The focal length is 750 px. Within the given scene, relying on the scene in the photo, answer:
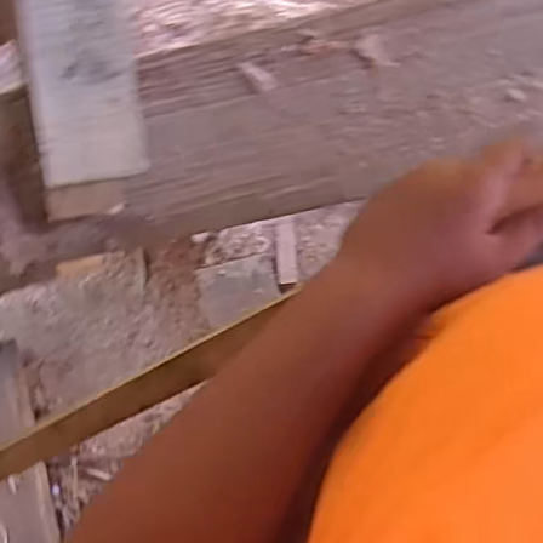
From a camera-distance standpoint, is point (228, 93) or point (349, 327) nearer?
point (349, 327)

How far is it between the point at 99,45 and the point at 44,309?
3.118ft

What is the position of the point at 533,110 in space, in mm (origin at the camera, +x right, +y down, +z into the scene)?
(206, -127, 596)

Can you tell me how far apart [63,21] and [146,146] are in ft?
0.402

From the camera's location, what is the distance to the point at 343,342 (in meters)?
0.409

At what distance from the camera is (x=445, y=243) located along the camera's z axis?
434 mm

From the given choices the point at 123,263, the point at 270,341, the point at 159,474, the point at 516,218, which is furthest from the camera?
the point at 123,263

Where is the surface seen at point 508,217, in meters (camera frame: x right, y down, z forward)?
(0.140, -0.033, 0.453)

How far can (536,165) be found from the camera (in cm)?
45.1

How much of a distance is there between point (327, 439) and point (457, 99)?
0.323m

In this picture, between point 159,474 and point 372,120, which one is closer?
point 159,474

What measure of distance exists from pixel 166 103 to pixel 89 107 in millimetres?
64

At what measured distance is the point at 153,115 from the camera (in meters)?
0.610

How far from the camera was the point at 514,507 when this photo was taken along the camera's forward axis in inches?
8.90

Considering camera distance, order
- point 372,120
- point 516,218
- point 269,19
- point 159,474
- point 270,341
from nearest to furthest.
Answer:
point 159,474 → point 270,341 → point 516,218 → point 372,120 → point 269,19

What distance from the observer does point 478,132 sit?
604 millimetres

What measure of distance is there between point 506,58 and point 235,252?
0.742m

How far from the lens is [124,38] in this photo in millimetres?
605

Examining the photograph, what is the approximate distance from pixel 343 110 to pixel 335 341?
0.257m

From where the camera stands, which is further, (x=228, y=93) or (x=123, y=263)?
(x=123, y=263)

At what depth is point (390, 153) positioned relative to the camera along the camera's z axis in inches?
23.94

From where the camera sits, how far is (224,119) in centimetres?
61.2

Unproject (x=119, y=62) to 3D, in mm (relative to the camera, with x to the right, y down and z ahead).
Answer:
(-127, -174, 605)
